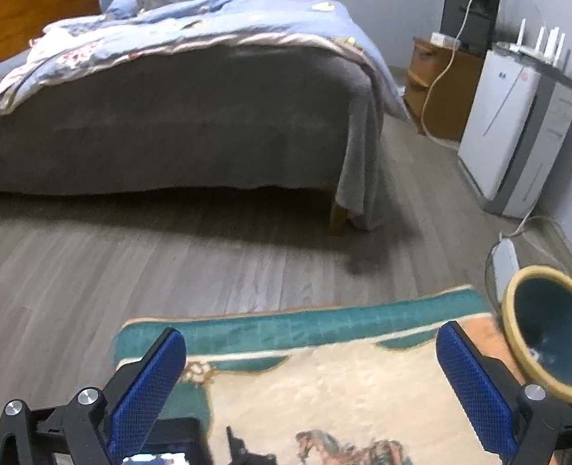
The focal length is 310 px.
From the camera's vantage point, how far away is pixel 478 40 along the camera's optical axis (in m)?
1.091

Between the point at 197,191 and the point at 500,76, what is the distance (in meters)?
1.153

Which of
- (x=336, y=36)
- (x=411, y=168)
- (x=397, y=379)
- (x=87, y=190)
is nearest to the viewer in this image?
(x=397, y=379)

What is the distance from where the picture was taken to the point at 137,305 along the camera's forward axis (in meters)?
0.659

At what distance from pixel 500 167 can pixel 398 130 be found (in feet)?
2.281

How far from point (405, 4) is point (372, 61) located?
258.7 centimetres

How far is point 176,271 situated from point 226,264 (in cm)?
13.0

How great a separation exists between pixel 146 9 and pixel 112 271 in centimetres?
181.8

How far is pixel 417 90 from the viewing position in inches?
58.37

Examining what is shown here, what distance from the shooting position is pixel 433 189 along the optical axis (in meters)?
1.076

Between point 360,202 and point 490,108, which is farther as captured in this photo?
point 490,108

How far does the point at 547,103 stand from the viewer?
2.198 ft

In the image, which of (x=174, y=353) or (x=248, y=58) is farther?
(x=248, y=58)

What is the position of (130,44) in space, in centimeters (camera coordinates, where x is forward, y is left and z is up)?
(63.6, 41.6, 48.9)

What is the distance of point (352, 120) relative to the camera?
0.617m

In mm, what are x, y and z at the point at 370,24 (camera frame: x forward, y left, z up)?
(2452, -768, 2024)

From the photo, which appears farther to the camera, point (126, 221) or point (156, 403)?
point (126, 221)

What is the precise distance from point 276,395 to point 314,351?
7.1 cm

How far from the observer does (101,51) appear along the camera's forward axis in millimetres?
636

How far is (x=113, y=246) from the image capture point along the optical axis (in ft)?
2.603

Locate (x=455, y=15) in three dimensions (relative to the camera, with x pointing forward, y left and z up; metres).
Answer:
(1.280, -0.940, 1.272)

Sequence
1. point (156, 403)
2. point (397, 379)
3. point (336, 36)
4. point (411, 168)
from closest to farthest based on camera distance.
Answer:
point (156, 403) < point (397, 379) < point (336, 36) < point (411, 168)

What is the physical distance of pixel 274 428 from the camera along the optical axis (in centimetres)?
28.5
